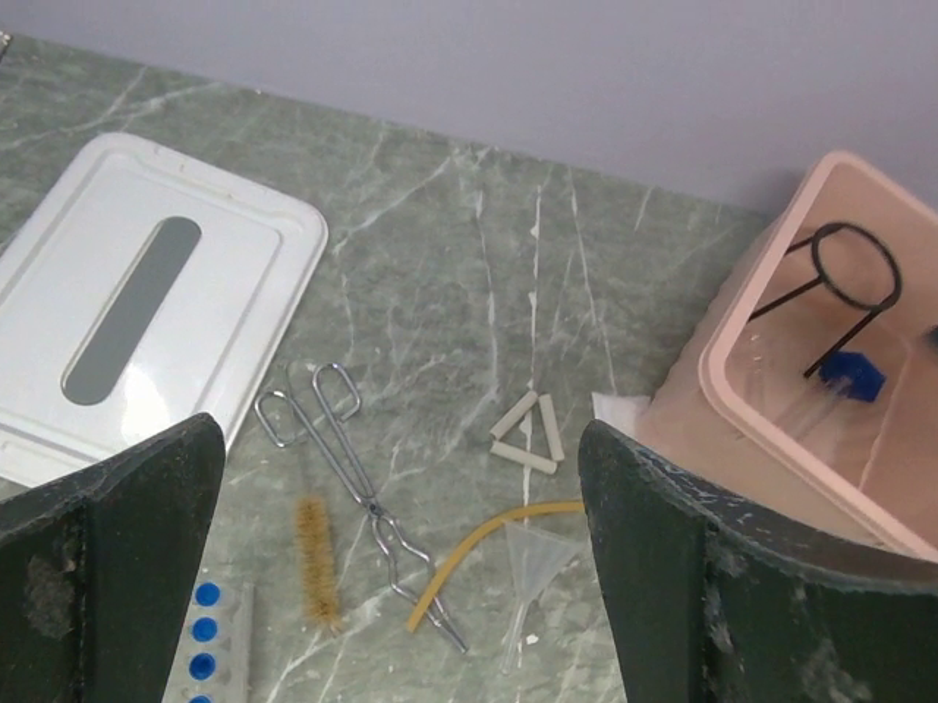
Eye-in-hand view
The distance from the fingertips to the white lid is 390 millimeters.
